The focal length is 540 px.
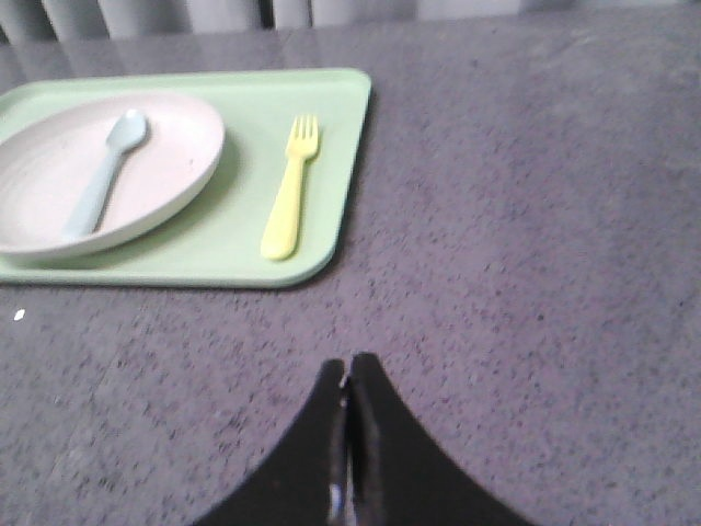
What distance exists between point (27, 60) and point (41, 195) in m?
0.323

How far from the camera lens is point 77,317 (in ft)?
1.083

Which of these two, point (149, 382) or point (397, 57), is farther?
point (397, 57)

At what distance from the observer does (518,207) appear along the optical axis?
360 millimetres

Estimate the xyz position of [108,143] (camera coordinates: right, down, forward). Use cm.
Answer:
(-20.2, -9.1, 46.0)

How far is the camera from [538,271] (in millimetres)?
317

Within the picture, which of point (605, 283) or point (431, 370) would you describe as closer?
point (431, 370)

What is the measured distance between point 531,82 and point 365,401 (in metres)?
0.457

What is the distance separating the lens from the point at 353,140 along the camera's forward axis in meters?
0.439

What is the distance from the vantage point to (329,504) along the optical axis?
65mm

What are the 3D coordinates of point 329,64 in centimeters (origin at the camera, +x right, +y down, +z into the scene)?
(-1.9, -19.2, 55.9)

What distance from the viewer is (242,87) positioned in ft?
1.750

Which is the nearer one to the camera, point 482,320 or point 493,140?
point 482,320

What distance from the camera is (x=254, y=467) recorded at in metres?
0.248

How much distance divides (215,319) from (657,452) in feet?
0.758

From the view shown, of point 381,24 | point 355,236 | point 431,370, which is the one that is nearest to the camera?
point 431,370

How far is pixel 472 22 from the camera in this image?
594 mm

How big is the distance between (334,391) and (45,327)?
294 millimetres

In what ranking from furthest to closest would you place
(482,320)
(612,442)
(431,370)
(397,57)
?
1. (397,57)
2. (482,320)
3. (431,370)
4. (612,442)

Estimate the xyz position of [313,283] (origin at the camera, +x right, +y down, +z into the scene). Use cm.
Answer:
(-2.0, 2.0, 33.0)

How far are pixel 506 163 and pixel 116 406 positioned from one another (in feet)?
0.985

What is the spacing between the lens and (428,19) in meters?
0.622

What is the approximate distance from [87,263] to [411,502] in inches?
13.74
